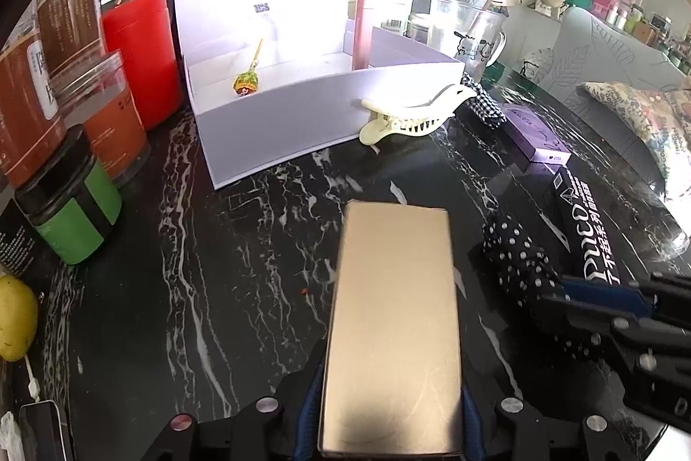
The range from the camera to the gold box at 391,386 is 3.4in.
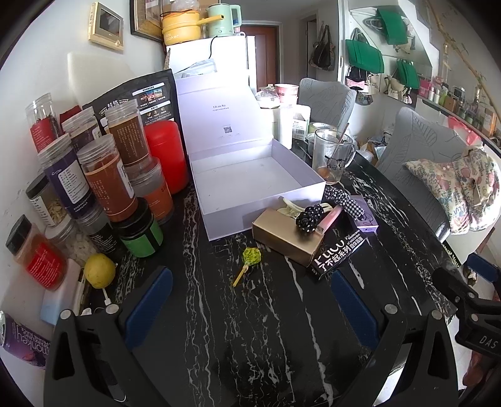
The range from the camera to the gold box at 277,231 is 10.8in.
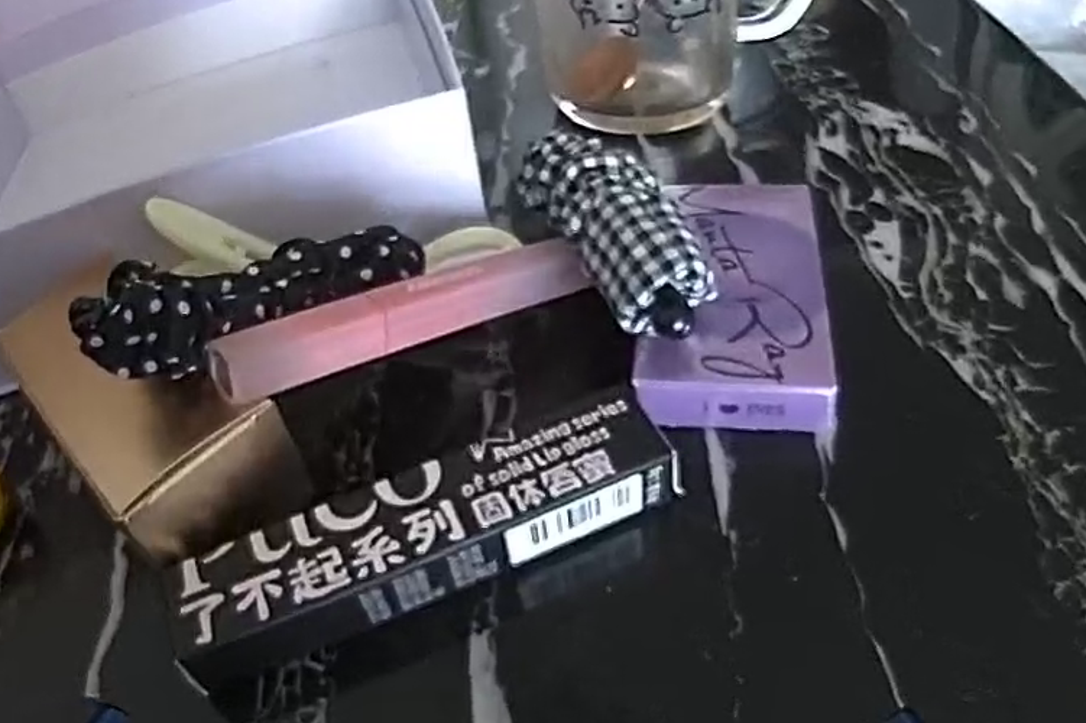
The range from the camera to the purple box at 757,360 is 8.3in.
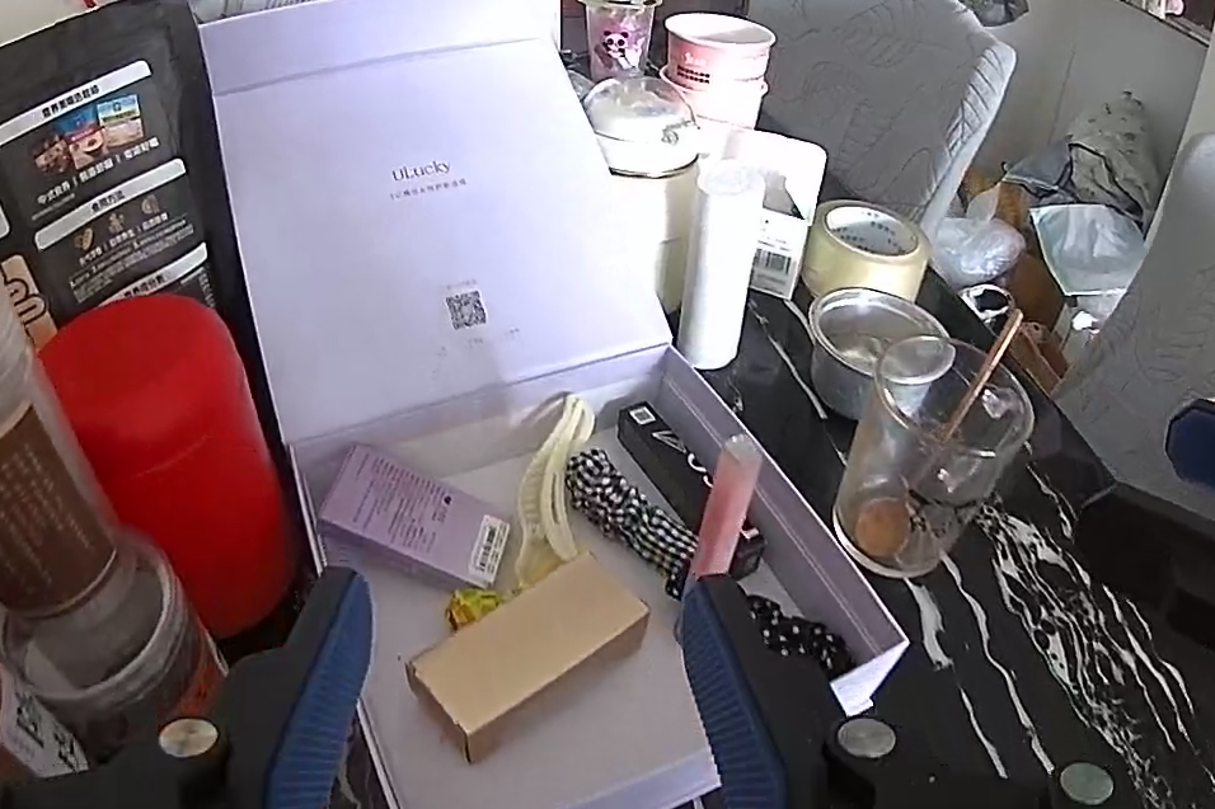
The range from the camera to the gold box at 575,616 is 12.9in.
